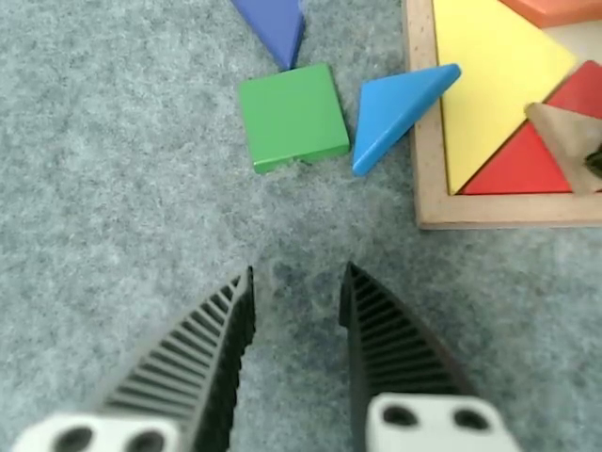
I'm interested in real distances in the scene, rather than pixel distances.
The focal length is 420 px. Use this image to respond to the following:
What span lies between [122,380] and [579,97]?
16.5 centimetres

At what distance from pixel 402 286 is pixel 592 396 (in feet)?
0.223

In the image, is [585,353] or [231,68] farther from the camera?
[231,68]

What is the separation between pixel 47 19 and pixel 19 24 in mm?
13

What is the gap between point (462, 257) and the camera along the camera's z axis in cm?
14.8

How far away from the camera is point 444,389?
0.273ft

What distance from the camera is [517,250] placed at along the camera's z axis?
0.483 feet

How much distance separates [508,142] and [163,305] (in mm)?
134

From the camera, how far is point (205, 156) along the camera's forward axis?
165mm

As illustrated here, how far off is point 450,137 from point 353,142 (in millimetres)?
34

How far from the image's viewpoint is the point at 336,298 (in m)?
0.149

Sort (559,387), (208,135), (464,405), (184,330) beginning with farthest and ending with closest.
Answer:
1. (208,135)
2. (559,387)
3. (184,330)
4. (464,405)

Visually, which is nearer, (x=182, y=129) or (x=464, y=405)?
(x=464, y=405)

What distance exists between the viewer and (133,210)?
163mm

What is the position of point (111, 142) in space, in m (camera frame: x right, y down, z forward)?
(-0.075, -0.033, 0.170)

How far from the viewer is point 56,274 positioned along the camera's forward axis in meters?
0.160

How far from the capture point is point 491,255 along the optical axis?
0.148 m

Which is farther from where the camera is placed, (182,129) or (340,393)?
(182,129)

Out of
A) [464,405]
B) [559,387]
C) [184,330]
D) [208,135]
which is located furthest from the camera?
[208,135]

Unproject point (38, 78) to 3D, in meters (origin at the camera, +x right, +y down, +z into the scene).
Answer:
(-0.109, -0.062, 0.178)

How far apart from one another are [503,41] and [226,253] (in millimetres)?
127

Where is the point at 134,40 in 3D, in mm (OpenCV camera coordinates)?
(-69, -78, 179)

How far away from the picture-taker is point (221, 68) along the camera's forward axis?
172 mm
